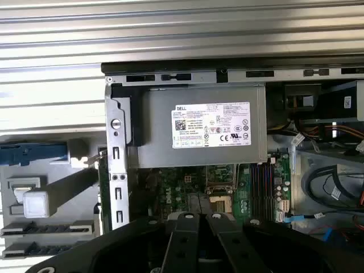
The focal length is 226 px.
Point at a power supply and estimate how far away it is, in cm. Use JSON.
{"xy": [200, 125], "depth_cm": 22.2}
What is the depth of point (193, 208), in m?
0.139
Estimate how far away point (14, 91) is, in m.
0.372
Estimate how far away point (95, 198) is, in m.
0.375
